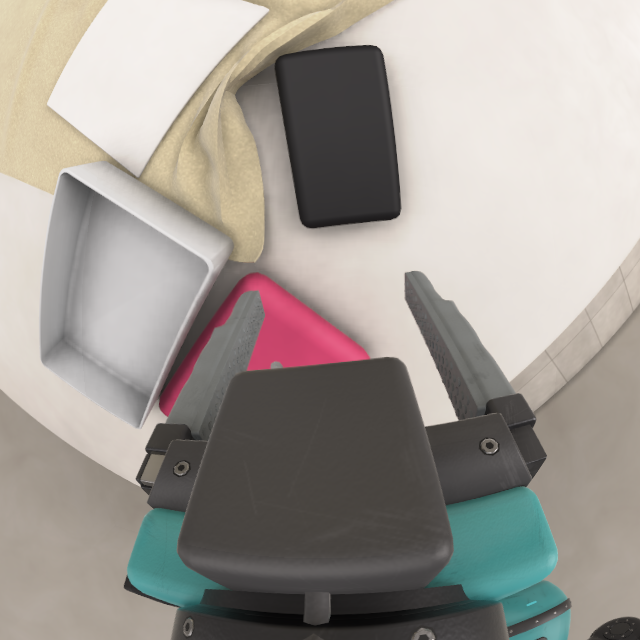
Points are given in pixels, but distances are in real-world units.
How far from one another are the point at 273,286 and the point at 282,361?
6.0 cm

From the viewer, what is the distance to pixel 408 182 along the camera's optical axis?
192mm

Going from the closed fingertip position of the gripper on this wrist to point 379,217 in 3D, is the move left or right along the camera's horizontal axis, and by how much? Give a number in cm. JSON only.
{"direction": "right", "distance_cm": 3.1}

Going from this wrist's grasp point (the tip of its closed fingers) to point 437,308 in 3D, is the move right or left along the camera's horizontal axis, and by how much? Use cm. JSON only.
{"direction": "right", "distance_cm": 4.2}

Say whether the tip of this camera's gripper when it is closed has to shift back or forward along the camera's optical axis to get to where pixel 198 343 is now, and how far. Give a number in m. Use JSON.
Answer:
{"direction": "forward", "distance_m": 0.070}

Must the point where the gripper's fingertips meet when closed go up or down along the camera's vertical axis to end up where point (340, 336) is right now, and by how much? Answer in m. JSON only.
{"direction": "down", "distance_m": 0.027}

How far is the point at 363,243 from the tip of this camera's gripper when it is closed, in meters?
0.07

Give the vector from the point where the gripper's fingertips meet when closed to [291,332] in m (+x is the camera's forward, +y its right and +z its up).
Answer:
(0.054, -0.028, -0.024)

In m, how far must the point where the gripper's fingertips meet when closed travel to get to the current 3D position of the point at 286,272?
0.07

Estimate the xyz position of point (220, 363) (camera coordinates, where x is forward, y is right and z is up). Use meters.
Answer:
(0.111, -0.038, -0.017)

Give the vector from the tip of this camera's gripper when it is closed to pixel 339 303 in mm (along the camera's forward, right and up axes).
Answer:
(75, 9, -1)

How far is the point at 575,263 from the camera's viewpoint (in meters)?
0.21

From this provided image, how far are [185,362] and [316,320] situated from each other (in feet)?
0.41

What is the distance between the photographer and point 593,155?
160 mm

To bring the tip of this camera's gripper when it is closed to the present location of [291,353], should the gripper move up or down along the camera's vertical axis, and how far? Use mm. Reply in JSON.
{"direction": "down", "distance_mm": 40}

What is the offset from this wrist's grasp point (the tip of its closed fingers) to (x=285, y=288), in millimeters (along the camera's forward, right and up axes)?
(69, -34, 10)

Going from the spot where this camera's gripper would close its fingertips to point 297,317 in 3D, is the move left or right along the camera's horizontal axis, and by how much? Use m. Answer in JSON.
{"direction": "left", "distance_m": 0.023}

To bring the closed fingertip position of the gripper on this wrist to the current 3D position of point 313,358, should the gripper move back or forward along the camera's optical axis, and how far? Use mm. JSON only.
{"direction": "forward", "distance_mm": 66}

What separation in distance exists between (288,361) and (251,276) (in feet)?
0.24

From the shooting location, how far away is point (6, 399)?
109.9 cm
